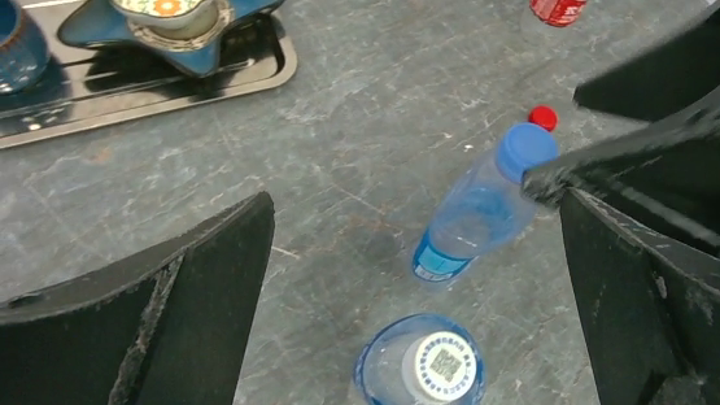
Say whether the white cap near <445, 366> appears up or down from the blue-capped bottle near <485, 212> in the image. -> down
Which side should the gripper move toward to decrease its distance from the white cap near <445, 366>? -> right
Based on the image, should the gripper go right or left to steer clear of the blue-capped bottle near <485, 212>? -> left
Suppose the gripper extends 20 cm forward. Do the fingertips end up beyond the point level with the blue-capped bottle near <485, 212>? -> Yes
